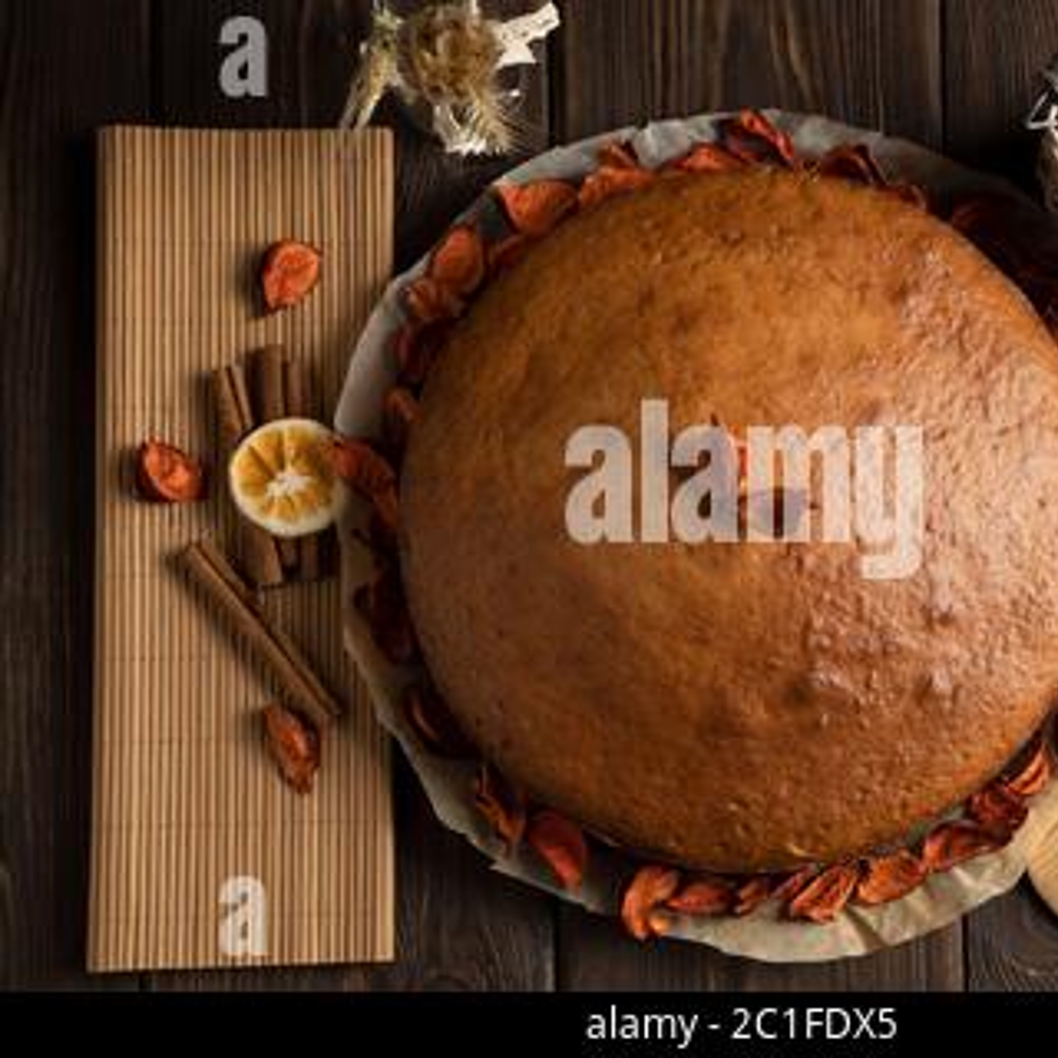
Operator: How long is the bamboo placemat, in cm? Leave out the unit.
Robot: 41.0
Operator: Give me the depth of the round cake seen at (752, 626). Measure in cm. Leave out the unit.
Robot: 111.0
